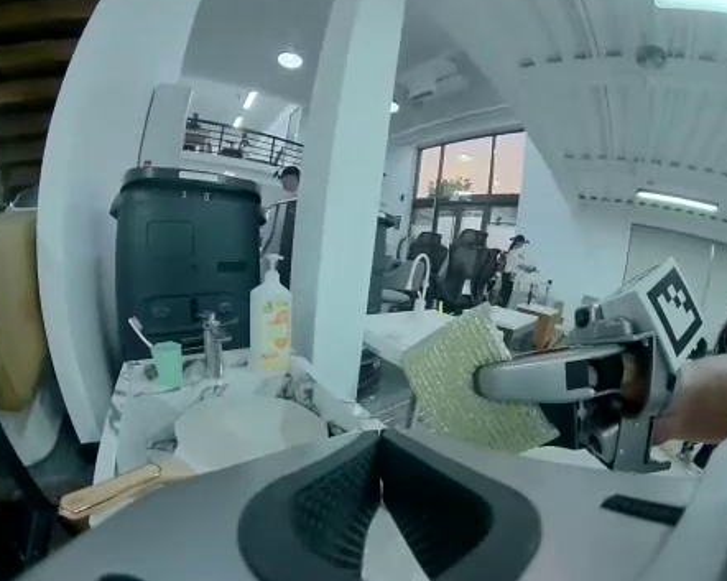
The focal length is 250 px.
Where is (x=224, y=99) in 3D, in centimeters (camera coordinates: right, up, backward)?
(-312.5, 435.0, -453.8)

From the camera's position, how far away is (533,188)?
178.03 inches

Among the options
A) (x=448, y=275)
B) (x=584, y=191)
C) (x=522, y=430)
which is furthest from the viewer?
(x=584, y=191)

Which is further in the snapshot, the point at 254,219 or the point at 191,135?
the point at 191,135

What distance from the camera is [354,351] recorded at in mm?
935

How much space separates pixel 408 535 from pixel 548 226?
231.09 inches

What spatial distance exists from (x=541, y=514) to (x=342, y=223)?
81.6 centimetres

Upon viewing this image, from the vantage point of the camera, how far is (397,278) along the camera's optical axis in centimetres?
221.2

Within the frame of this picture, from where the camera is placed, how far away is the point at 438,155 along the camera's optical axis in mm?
6584

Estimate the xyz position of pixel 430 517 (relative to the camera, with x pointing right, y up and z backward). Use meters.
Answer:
(0.023, -0.081, -0.067)

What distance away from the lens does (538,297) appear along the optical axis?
437.8cm

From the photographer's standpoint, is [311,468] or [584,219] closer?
[311,468]

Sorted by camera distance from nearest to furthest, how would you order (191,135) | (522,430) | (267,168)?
1. (522,430)
2. (191,135)
3. (267,168)

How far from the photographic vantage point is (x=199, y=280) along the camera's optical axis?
2.721 ft

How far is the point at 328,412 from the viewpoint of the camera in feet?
1.684

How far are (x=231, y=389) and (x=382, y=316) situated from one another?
2.818 ft

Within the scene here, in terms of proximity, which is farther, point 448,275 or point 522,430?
point 448,275

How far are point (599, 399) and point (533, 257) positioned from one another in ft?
18.387

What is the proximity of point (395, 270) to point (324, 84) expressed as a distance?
62.51 inches

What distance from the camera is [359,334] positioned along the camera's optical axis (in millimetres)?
932

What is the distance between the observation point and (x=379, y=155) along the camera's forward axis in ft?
2.721

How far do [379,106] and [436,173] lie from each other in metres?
6.805

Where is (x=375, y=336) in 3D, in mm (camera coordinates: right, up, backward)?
(50, -189, -1007)
